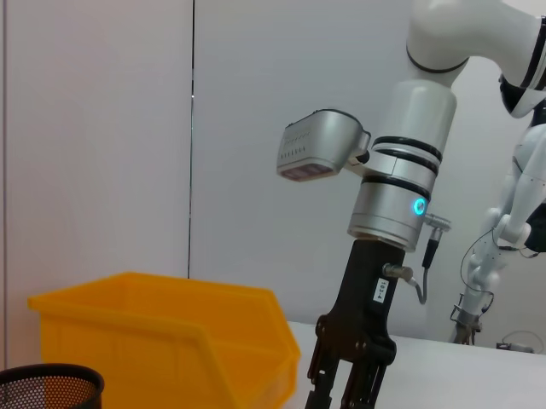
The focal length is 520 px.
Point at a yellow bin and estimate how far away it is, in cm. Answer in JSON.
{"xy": [163, 342], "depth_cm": 42.4}
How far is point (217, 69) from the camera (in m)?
0.89
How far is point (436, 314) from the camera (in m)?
2.27
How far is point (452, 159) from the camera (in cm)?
224.2
